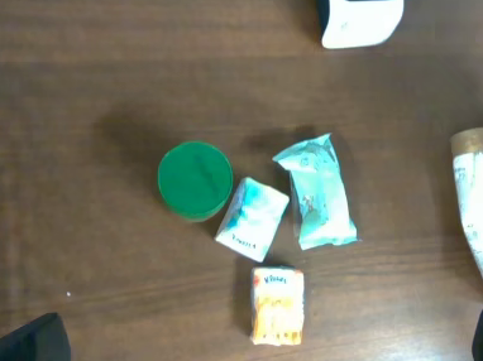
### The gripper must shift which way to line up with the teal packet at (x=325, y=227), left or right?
right

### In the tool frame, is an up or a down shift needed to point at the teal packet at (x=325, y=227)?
down

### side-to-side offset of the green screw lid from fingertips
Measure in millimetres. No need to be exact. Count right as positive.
-70

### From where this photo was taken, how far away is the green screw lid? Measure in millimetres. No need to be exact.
362

